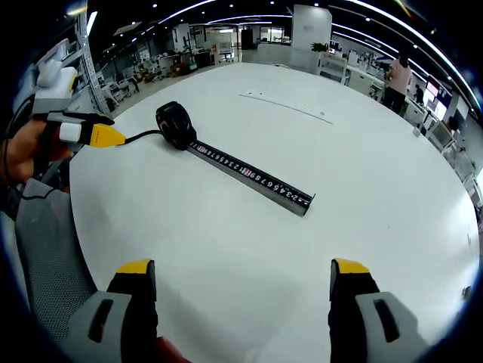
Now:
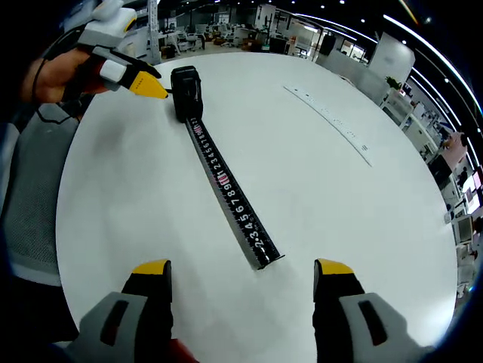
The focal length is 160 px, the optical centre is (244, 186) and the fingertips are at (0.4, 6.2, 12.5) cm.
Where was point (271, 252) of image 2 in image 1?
[305, 198]
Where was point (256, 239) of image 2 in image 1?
[291, 196]
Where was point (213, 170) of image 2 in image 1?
[235, 170]
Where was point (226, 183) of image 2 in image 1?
[250, 173]
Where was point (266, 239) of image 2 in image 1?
[299, 192]
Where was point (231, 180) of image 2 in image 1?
[253, 170]
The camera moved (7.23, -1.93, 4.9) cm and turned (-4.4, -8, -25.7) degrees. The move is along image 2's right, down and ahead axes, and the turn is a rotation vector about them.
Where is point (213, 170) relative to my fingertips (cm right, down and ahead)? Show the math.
Match in image 1: (235, 170)
Lens distortion: small
Corrected for the turn = (235, 170) rotated by (4.4, 8, 25.7) degrees = (267, 160)
Parallax in x = 267 − 213 = 54 px
Pixels from centre = 267 − 244 = 23 px
Depth = (focal length × move right − pixels from centre × move ahead) / parallax = (160 × 7.23 − 23 × 4.9) / 54 = (1156.8 − 112.7) / 54 = 1044.1 / 54 = 19.3 cm
Right of the camera ≈ -3.9 cm
Down from the camera ≈ -2.0 cm
Offset = (right, down, depth) − fingertips = (-3.9, -2.0, 19.3) − (0.4, 6.2, 12.5) = (-4.3, -8.2, 6.8) cm
Would closing now pinch that exact spot? no
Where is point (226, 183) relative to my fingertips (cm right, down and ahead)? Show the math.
Match in image 1: (250, 173)
Lens distortion: small
Corrected for the turn = (250, 173) rotated by (4.4, 8, 25.7) degrees = (280, 170)
Parallax in x = 280 − 226 = 54 px
Pixels from centre = 280 − 244 = 36 px
Depth = (focal length × move right − pixels from centre × move ahead) / parallax = (160 × 7.23 − 36 × 4.9) / 54 = (1156.8 − 176.4) / 54 = 980.4 / 54 = 18.2 cm
Right of the camera = (x − centre x) × depth / focal length = (226 − 244) × 18.2 / 160 = -2.0 cm
Down from the camera = (y − centre y) × depth / focal length = (183 − 186) × 18.2 / 160 = -0.3 cm
Offset = (right, down, depth) − fingertips = (-2.0, -0.3, 18.2) − (0.4, 6.2, 12.5) = (-2.4, -6.5, 5.7) cm
Would closing now pinch that exact spot? no
